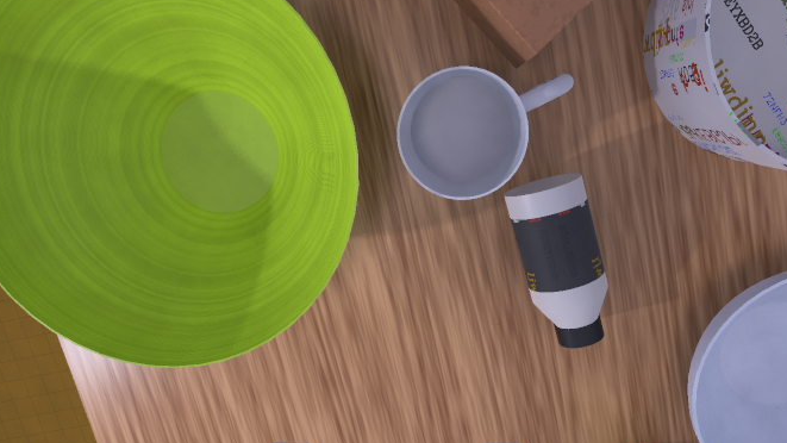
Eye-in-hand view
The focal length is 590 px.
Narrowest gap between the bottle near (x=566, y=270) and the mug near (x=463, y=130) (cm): 1.3
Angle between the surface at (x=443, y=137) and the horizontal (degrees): 0
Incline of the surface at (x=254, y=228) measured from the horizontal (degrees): 45
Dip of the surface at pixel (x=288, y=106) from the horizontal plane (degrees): 47
